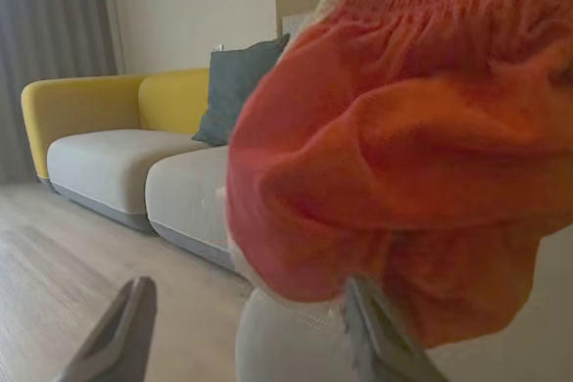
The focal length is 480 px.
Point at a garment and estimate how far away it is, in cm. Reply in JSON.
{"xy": [425, 112], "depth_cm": 12.2}
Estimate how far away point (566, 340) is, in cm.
48.1
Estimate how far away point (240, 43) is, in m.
2.609
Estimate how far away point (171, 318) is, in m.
1.322
